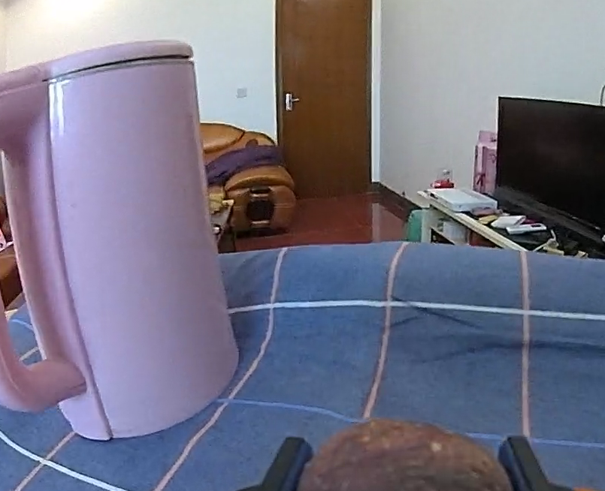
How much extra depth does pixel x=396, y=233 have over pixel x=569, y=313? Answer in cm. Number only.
297
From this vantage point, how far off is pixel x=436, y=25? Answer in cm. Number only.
285
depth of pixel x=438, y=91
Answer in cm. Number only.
291
